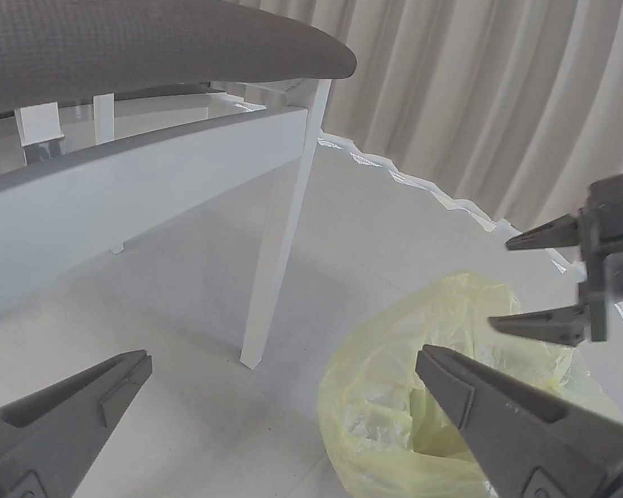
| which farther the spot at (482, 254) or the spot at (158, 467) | the spot at (482, 254) |
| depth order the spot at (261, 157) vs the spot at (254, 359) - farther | the spot at (254, 359) |
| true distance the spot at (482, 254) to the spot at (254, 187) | 78.0cm |
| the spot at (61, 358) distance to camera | 34.5cm |
